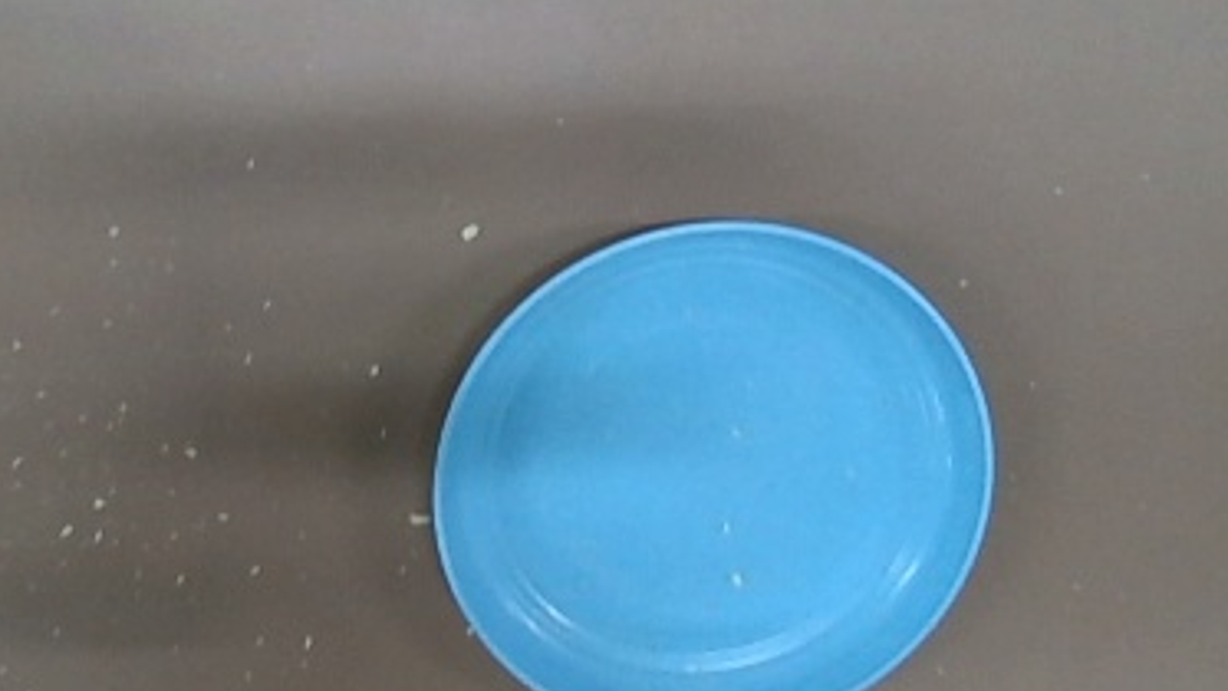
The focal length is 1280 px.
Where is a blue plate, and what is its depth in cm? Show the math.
Pixel: (712, 508)
Edge pixels: (436, 482), (992, 482)
Size in the image = 992 − 436 = 556 px
Actual size ≈ 19.9 cm
Distance = focal length × actual size / size in the image = 1280 × 19.9 / 556 = 45.8 cm
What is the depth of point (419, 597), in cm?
48.9
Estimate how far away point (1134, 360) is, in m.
0.466
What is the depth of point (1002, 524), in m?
0.483
